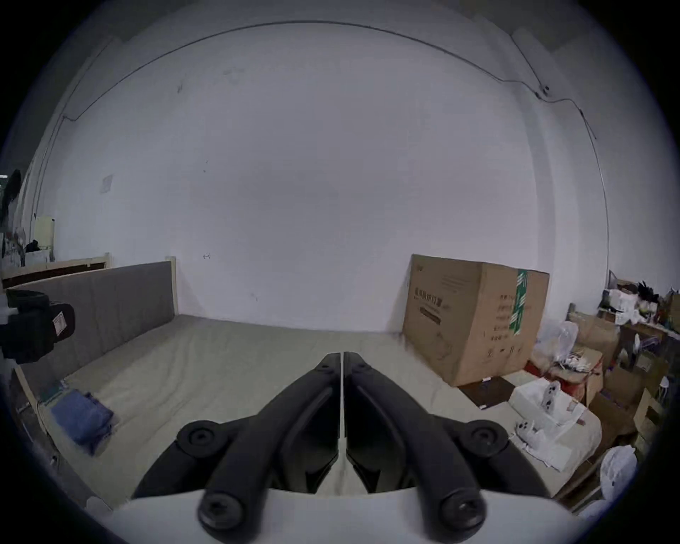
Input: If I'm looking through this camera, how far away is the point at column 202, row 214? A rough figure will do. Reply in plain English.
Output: Seen from the camera, the point at column 202, row 214 lies at a depth of 102 centimeters.
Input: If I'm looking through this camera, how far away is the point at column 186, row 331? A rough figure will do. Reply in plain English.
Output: Seen from the camera, the point at column 186, row 331 lies at a depth of 84 centimeters.
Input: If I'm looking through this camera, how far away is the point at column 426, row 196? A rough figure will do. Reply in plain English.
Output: Seen from the camera, the point at column 426, row 196 lies at a depth of 112 centimeters.
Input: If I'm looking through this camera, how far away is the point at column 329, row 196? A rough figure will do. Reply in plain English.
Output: Seen from the camera, the point at column 329, row 196 lies at a depth of 109 centimeters.
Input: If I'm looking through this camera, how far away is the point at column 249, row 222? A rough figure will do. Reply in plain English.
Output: Seen from the camera, the point at column 249, row 222 lies at a depth of 106 centimeters.
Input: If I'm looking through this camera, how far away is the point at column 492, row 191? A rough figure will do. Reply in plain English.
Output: Seen from the camera, the point at column 492, row 191 lies at a depth of 115 centimeters.
